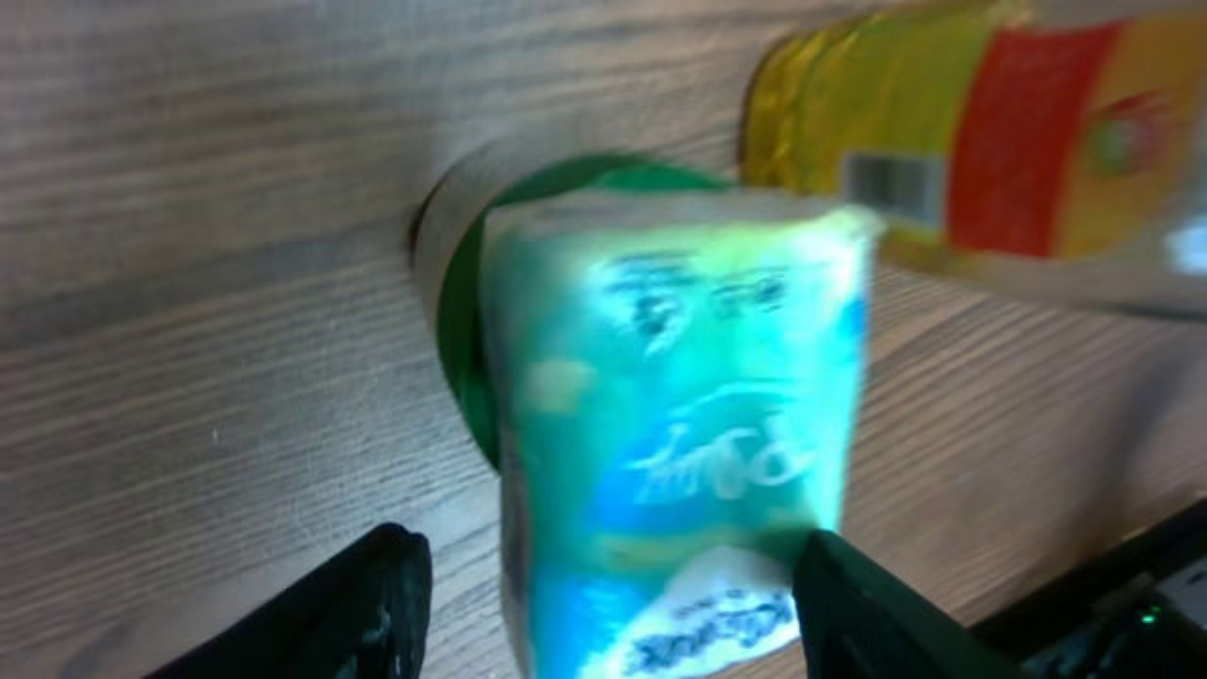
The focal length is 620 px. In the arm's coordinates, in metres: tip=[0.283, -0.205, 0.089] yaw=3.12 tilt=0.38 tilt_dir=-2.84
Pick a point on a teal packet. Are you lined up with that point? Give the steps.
Teal packet: pixel (676, 308)
Where the gripper would land: (599, 557)
Gap right in the image ~ 0.006 m
Gap up in the image ~ 0.042 m
Image right, in the arm's axes = (cos(yaw), sin(yaw)) = (cos(3.12), sin(3.12)) = (-1.000, 0.022)
Image up, in the arm's axes = (-sin(yaw), cos(yaw)) = (-0.022, -1.000)
Move = gap right * image right + gap up * image up = 0.006 * (-1.000, 0.022) + 0.042 * (-0.022, -1.000) = (-0.007, -0.042) m
Goal = tip + move = (0.283, -0.205) + (-0.007, -0.042) = (0.276, -0.247) m
Distance to move = sqrt((-0.007)**2 + (-0.042)**2) = 0.043 m
Lined up (within 0.02 m)? 0.043 >= 0.02, so no
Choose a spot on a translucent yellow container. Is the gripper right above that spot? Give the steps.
Translucent yellow container: pixel (994, 119)
Where the gripper would land: (599, 557)
Gap right in the image ~ 0.087 m
Gap up in the image ~ 0.066 m
Image right, in the arm's axes = (cos(yaw), sin(yaw)) = (cos(3.12), sin(3.12)) = (-1.000, 0.022)
Image up, in the arm's axes = (-sin(yaw), cos(yaw)) = (-0.022, -1.000)
Move = gap right * image right + gap up * image up = 0.087 * (-1.000, 0.022) + 0.066 * (-0.022, -1.000) = (-0.088, -0.064) m
Goal = tip + move = (0.283, -0.205) + (-0.088, -0.064) = (0.195, -0.269) m
Distance to move = sqrt((-0.088)**2 + (-0.064)**2) = 0.109 m
Lined up (within 0.02 m)? 0.109 >= 0.02, so no
